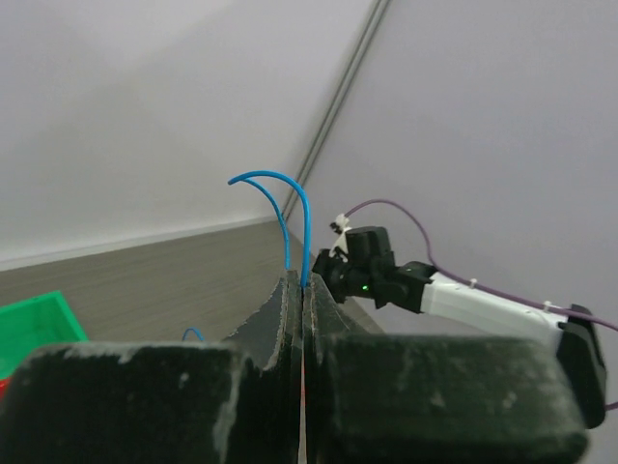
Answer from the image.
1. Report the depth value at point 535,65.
28.1 inches
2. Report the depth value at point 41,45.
21.6 inches
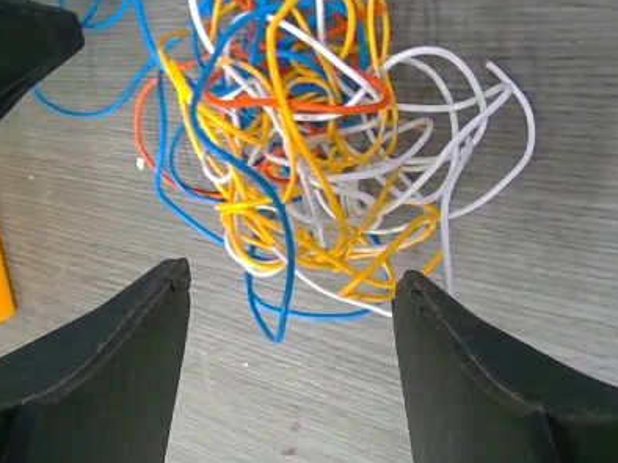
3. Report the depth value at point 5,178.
12.4 inches
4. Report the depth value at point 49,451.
2.7 inches
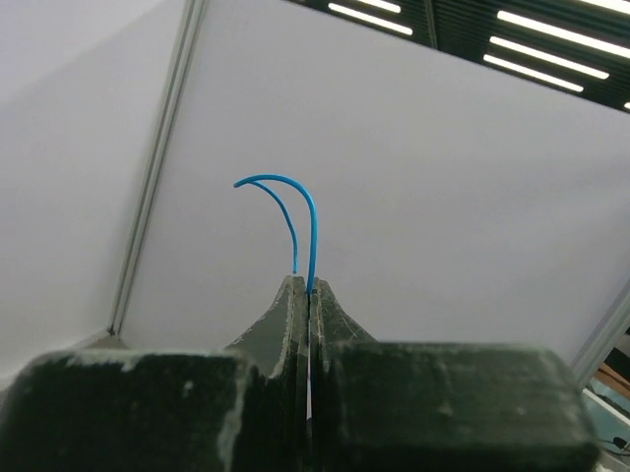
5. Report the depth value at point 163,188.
38.0 inches
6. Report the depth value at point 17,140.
25.1 inches
